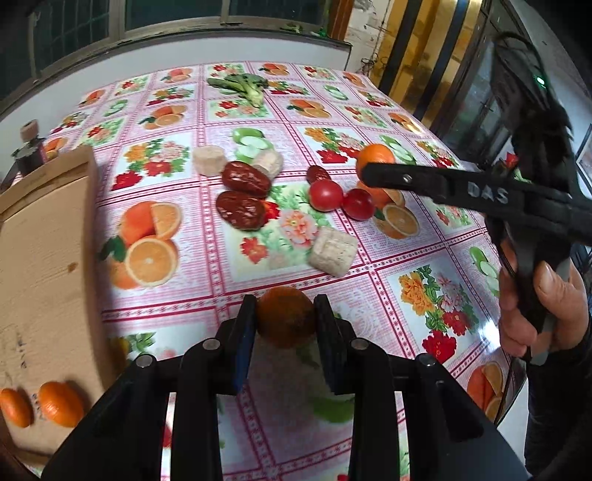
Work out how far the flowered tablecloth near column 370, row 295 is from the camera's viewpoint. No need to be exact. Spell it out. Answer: One hundred sixty-nine millimetres.
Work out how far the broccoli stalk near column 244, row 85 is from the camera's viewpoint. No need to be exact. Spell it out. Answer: Three hundred thirty-six millimetres.
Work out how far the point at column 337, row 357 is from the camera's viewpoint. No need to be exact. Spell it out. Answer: Seventy-three millimetres.
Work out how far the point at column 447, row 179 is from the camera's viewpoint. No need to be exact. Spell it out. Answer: Eighty-four millimetres.
